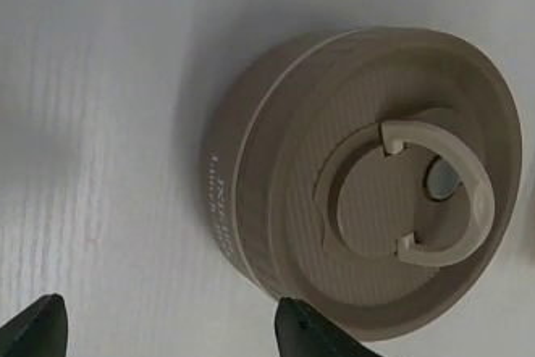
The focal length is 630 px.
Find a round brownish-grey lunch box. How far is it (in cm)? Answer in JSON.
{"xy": [362, 149], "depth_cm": 21.7}
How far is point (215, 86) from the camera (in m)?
0.253
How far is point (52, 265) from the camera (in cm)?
24.8
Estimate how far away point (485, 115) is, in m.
0.229
